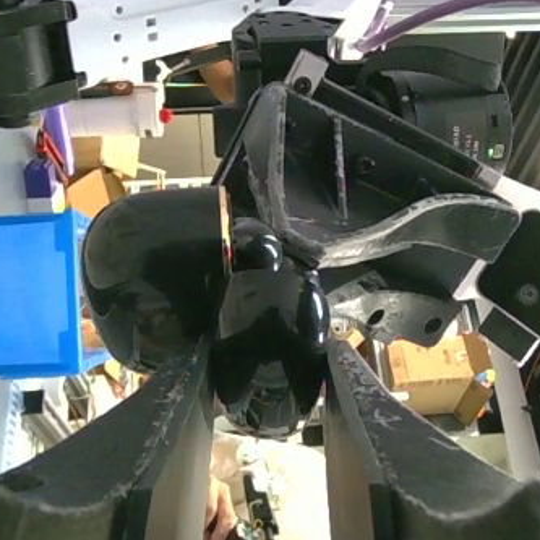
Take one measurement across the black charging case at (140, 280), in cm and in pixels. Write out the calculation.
True size ≈ 2.9 cm
Opposite edges: (81, 283), (226, 276)
Apparent size = sqrt((226 - 81)^2 + (283 - 276)^2) = 145 px
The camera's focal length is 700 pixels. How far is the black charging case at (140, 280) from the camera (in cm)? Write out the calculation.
Distance = focal length * true size / apparent size = 700 * 2.9 / 145 = 14.0 cm
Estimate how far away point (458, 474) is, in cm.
7.7
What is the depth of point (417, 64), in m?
0.344
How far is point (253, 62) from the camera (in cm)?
36.6
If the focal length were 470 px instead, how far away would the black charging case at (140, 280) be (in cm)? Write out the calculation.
Distance = focal length * true size / apparent size = 470 * 2.9 / 145 = 9.4 cm
